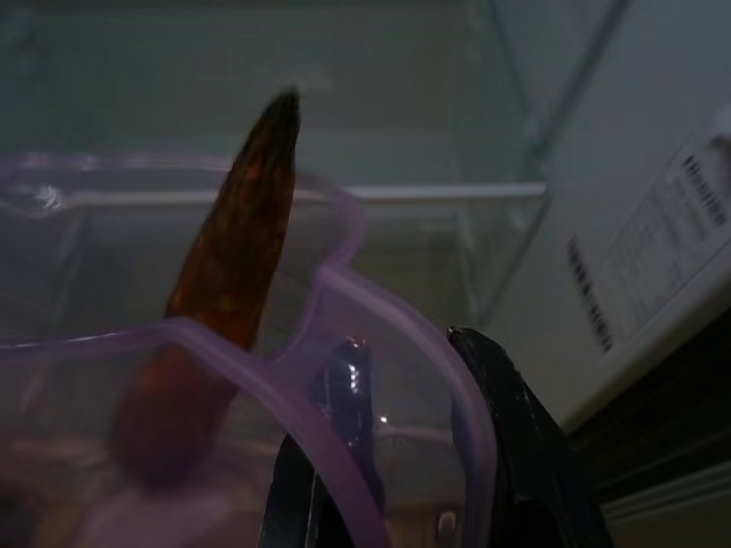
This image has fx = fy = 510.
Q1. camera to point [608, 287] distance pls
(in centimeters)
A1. The depth is 22.1 centimeters.

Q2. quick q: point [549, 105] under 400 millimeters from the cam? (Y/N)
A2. Y.

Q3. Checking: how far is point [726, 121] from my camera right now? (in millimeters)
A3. It's roughly 143 millimeters from the lens.

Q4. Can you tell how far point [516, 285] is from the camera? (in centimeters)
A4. Roughly 34.9 centimeters from the viewpoint.

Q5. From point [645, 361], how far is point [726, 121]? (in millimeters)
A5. They're about 99 millimeters apart.

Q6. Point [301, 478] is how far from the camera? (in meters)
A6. Its depth is about 0.067 meters.

